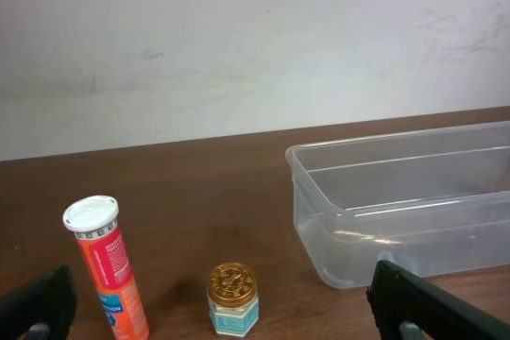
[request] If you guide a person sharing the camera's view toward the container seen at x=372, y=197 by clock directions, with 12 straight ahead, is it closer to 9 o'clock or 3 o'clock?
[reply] 3 o'clock
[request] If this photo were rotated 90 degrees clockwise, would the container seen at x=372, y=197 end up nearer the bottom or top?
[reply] bottom
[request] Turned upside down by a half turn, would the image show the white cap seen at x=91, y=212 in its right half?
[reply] yes
